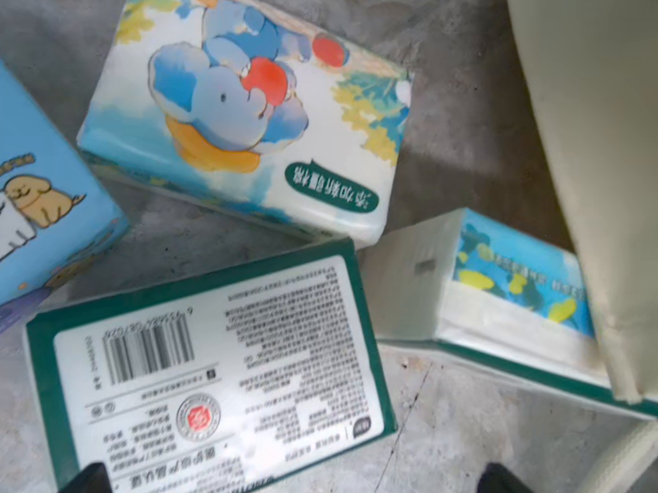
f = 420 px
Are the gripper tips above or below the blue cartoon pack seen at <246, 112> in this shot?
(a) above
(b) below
(b)
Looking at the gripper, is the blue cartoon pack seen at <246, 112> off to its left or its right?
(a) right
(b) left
(b)
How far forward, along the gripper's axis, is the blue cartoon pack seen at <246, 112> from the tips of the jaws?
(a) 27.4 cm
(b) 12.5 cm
(b)
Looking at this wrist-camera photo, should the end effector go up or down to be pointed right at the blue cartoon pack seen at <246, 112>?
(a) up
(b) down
(a)
